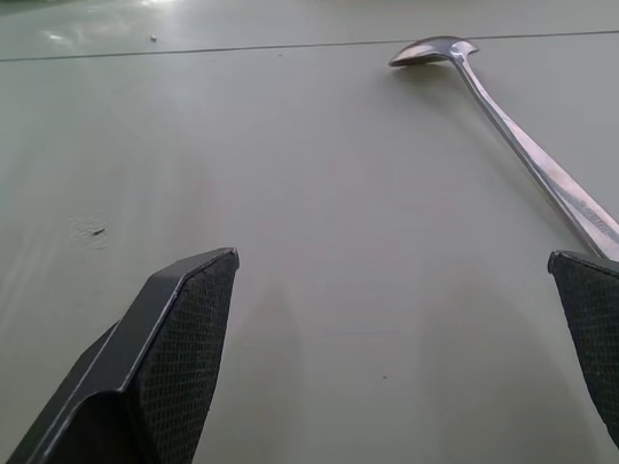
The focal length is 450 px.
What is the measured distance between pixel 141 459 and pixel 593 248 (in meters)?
0.12

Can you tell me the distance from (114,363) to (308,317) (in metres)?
0.06

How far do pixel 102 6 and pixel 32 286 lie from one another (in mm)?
306

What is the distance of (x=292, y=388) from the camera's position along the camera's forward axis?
102 millimetres

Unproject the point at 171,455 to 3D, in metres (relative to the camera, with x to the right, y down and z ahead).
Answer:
(-0.020, 0.032, 0.065)

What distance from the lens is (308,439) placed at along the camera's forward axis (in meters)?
0.09

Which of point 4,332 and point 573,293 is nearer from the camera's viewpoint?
point 573,293

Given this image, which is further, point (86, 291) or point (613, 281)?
point (86, 291)

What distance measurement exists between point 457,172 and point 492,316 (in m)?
0.06

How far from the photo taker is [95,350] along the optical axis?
6.4 cm

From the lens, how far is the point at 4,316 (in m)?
0.13

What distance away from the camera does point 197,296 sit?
3.11 inches

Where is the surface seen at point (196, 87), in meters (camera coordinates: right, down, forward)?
(-0.055, -0.071, 0.222)

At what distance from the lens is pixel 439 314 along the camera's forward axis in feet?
0.37

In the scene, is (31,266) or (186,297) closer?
(186,297)

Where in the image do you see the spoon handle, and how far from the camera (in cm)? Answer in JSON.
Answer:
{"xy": [534, 164], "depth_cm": 14.6}

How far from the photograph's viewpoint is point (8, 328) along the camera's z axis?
127mm

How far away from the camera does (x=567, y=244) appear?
12.8 cm
